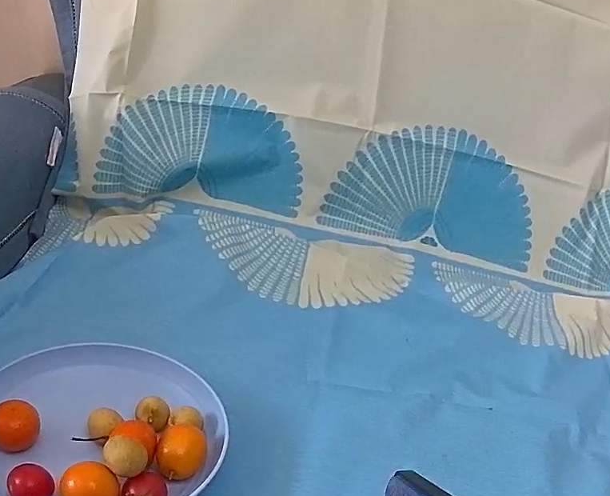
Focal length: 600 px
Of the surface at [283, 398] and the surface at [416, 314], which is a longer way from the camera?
The surface at [416, 314]
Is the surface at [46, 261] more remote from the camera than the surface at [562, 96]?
No
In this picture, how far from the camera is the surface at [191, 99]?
27.7 in
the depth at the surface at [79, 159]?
27.7 in
